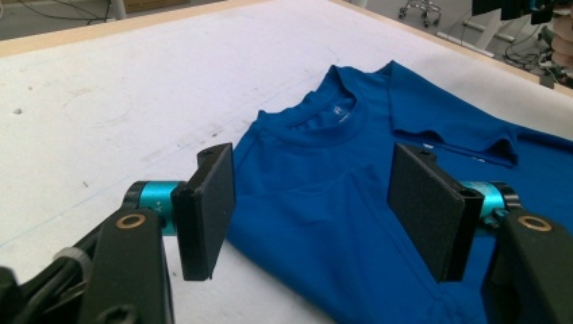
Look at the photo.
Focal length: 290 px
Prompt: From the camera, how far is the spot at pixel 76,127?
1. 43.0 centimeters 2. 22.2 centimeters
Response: 2. 22.2 centimeters

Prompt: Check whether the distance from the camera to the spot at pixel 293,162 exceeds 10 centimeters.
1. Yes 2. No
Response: 1. Yes

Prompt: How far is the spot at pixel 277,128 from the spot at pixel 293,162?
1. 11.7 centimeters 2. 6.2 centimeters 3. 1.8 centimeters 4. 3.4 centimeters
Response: 4. 3.4 centimeters

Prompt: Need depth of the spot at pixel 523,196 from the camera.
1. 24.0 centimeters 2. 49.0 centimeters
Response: 1. 24.0 centimeters

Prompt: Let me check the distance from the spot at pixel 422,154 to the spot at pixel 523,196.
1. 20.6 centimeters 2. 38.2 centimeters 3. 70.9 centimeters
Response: 1. 20.6 centimeters

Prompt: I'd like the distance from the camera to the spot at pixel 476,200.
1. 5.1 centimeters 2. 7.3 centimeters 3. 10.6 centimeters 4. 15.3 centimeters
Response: 2. 7.3 centimeters

